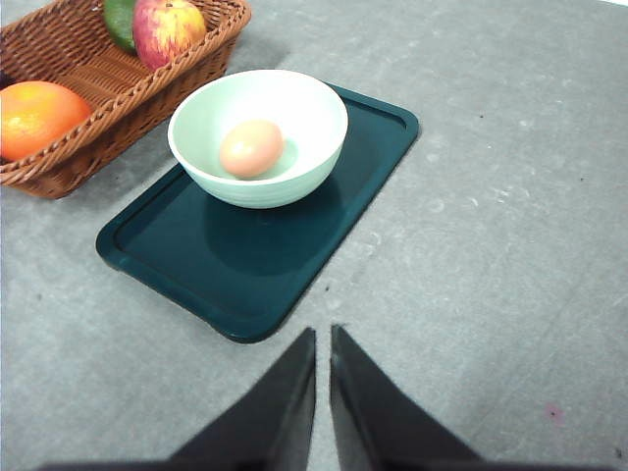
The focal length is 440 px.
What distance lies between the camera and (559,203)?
0.362 meters

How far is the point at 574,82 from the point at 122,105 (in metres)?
0.436

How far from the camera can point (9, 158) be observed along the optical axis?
0.345 m

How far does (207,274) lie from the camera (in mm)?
323

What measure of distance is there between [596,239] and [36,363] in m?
0.405

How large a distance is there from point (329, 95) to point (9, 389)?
0.988 feet

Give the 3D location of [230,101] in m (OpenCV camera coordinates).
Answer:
(-0.077, -0.111, 0.371)

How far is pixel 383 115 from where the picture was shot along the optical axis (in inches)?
16.86

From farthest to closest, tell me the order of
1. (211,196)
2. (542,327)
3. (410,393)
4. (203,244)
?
(211,196)
(203,244)
(542,327)
(410,393)

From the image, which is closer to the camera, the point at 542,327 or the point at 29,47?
the point at 542,327

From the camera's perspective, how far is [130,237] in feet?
1.134

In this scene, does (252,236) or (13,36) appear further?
(13,36)

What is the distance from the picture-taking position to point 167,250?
1.107 ft

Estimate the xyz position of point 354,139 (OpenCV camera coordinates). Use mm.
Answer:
(30, -87, 410)

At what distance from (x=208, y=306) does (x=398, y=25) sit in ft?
1.377

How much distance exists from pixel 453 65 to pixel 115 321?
41.5cm

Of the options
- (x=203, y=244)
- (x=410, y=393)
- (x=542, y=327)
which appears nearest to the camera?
(x=410, y=393)

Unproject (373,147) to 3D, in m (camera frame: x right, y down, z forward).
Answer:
(0.046, -0.079, 0.401)

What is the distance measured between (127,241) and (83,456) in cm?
15.2

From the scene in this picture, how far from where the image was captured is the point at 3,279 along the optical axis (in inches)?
12.99

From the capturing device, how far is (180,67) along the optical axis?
386 mm

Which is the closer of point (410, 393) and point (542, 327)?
point (410, 393)

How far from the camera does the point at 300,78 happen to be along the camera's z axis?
36.9 centimetres
